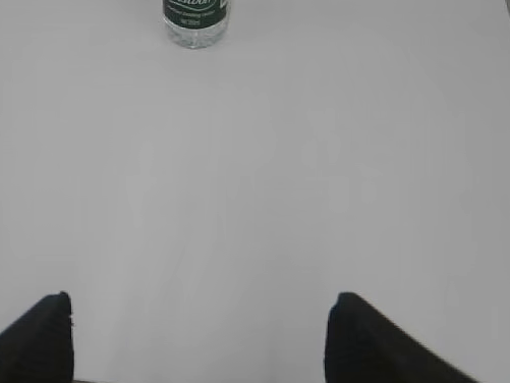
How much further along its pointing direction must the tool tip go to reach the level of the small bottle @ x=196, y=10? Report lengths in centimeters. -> ~34.8 cm
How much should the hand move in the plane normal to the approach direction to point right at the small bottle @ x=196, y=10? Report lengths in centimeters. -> right: 0.8 cm / up: 4.9 cm
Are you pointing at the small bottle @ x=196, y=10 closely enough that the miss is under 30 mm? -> no
